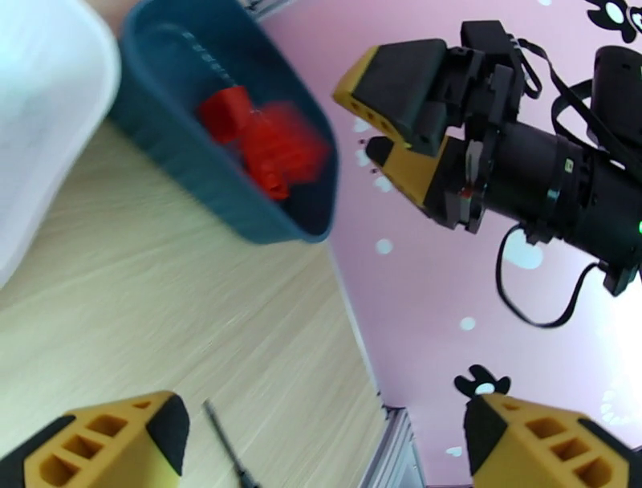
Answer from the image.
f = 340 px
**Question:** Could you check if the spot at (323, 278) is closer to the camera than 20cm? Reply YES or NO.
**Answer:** NO

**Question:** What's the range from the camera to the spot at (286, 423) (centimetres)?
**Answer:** Depth: 28cm.

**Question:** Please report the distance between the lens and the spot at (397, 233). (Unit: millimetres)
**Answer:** Maybe 471mm.

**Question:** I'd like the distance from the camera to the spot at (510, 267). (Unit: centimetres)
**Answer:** I'd estimate 42cm.

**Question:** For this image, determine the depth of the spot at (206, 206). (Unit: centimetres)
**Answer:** Roughly 25cm from the viewpoint.

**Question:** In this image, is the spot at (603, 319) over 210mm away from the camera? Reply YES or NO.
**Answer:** YES

